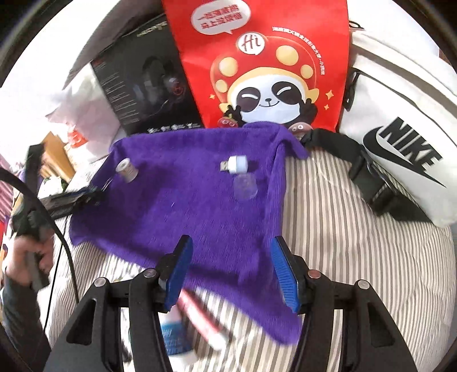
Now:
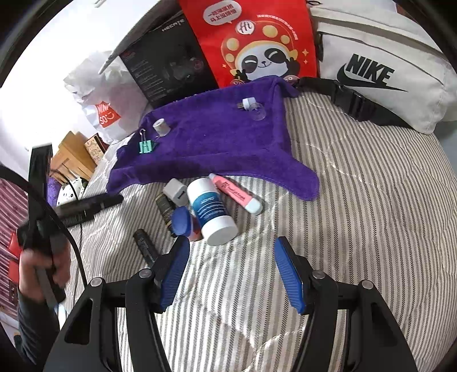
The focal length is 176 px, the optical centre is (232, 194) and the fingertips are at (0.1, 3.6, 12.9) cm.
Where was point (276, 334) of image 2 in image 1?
out of view
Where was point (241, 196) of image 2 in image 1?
[204, 325]
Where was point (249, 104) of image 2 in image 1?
[236, 170]
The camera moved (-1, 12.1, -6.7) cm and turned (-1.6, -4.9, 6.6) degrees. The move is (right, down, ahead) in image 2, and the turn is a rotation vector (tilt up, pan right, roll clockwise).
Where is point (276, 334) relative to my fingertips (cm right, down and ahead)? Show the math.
Same point in image 1: out of view, so can't triangulate
Depth: about 12.1 cm
Right of the camera: about 4.2 cm
Down from the camera: about 13.0 cm
From the fingertips = (right, down, depth) - fingertips = (4.2, 13.0, 12.1) - (0.1, 3.6, 12.9) = (4.1, 9.4, -0.8) cm
If I closed now, would that point be between the fingertips? no
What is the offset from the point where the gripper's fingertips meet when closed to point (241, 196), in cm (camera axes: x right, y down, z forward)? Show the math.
Same point in image 1: (204, 325)
Lens distortion: too large to triangulate
Depth: about 20.2 cm
Right of the camera = (x - centre x) * depth / focal length = (241 - 232) * 20.2 / 176 = 1.0 cm
Down from the camera = (y - centre y) * depth / focal length = (196 - 194) * 20.2 / 176 = 0.2 cm
From the fingertips = (right, down, depth) - fingertips = (1.0, 0.2, 20.2) - (0.1, 3.6, 12.9) = (0.9, -3.4, 7.3) cm
If I closed now, would that point be between the fingertips? no
